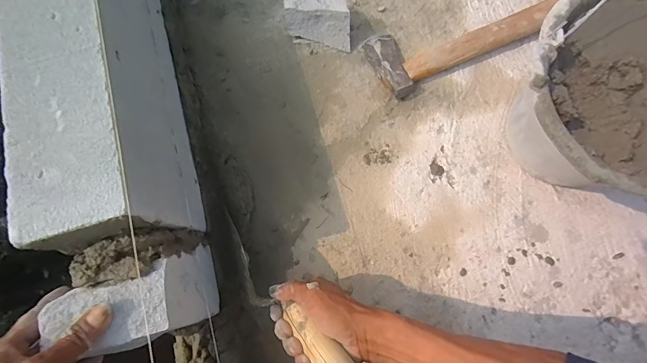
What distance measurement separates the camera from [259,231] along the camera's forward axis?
0.526 meters

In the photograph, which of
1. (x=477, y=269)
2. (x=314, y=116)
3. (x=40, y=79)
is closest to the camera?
(x=40, y=79)

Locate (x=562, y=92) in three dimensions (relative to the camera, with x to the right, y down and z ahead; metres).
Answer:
(0.266, -0.100, 0.406)

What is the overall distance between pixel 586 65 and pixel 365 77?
290 millimetres

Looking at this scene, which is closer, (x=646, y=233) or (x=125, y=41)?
(x=125, y=41)

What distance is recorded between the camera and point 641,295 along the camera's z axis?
1.653 ft

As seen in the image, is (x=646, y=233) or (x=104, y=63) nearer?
(x=104, y=63)

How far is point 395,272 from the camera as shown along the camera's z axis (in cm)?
51.2

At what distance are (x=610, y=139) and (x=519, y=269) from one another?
0.201 metres

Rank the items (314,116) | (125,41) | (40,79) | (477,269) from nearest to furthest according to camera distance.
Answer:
(40,79)
(125,41)
(477,269)
(314,116)

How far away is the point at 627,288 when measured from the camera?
19.92 inches

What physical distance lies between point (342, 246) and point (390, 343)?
171 mm

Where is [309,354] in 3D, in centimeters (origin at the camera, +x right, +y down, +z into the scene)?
(-1.4, 17.8, 38.3)

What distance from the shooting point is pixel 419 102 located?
57.3 centimetres

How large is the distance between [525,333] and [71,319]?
522mm

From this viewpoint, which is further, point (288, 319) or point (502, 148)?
point (502, 148)

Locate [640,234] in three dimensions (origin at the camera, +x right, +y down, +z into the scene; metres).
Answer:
(0.444, 0.073, 0.517)

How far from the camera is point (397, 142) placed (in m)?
0.555

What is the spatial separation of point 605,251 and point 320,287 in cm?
41.3

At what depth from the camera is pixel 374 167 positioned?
54.7cm

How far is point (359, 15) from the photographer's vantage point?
0.620 metres

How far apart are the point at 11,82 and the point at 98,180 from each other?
137 mm

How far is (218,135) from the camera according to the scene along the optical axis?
559 millimetres
